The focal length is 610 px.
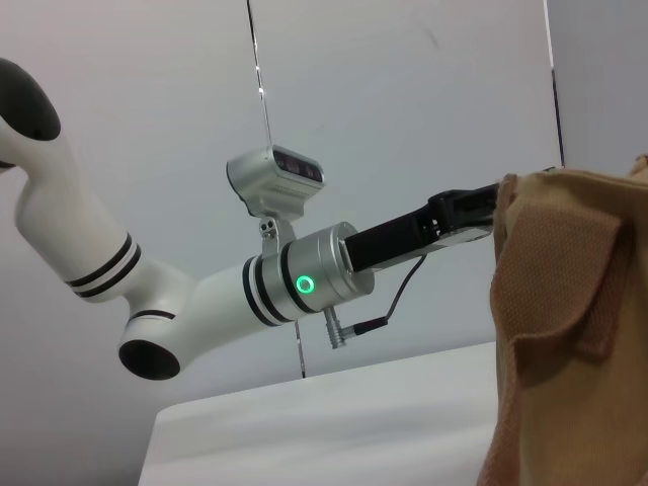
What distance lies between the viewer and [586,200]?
0.29 meters

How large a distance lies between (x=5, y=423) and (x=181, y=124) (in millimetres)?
451

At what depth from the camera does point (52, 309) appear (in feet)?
2.61

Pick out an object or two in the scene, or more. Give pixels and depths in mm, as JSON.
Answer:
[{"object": "bag", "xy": [567, 323], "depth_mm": 284}]

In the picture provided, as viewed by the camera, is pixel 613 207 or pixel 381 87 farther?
pixel 381 87

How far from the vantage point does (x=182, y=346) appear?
555mm

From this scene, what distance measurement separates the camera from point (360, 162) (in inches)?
32.50

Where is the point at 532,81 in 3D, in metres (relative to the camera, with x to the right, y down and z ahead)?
(0.275, -0.223, 0.844)

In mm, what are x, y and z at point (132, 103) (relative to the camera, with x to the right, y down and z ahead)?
(-252, -178, 783)

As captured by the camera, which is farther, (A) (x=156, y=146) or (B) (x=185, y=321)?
(A) (x=156, y=146)

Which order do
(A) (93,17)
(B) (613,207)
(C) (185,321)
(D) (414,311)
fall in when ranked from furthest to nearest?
(D) (414,311) > (A) (93,17) > (C) (185,321) > (B) (613,207)

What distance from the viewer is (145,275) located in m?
0.56

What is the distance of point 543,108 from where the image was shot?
2.786ft

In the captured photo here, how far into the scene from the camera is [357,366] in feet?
2.85

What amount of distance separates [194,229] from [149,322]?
26.7 cm

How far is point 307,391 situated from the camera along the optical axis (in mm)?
810

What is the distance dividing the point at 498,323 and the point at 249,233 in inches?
21.81

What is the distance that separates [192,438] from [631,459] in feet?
1.79
